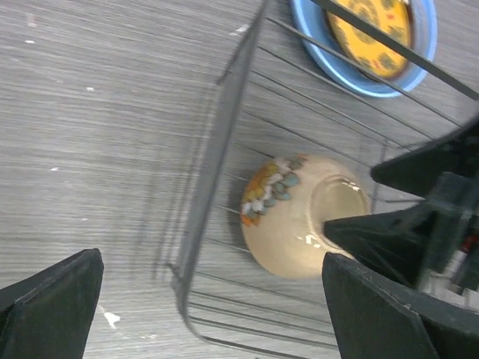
Compared with the beige bowl at pixel (x=304, y=193), the yellow plate at pixel (x=394, y=18) sits to the right in the photo.
Toward the yellow plate at pixel (x=394, y=18), the beige bowl at pixel (x=304, y=193) must move in the image in this vertical direction: up.
the depth move for the yellow plate at pixel (x=394, y=18) to reach the beige bowl at pixel (x=304, y=193), relative to the camera, is closer
